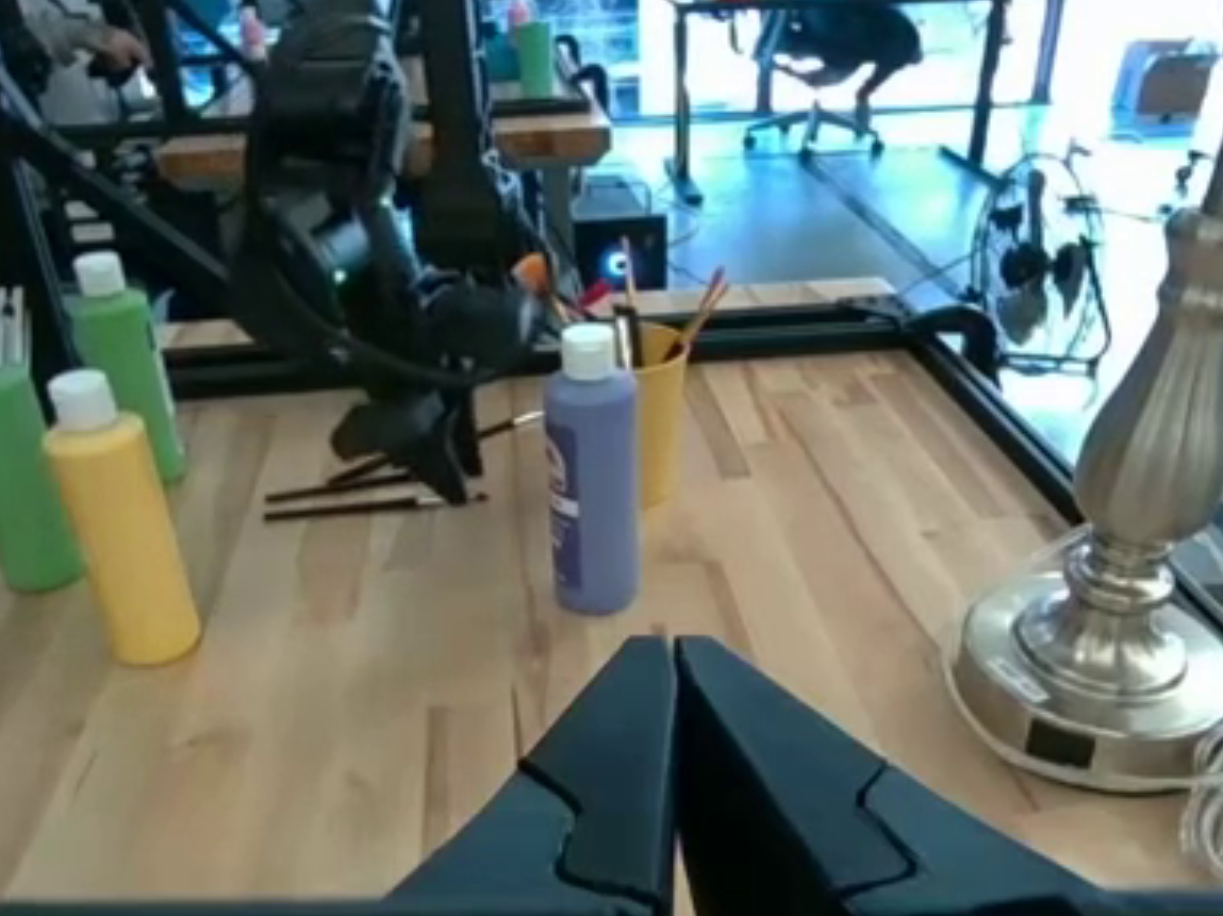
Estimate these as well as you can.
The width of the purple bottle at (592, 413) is 5 centimeters.
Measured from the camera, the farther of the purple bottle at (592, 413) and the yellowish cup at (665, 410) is the yellowish cup.
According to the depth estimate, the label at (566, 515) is 57 centimeters from the camera.
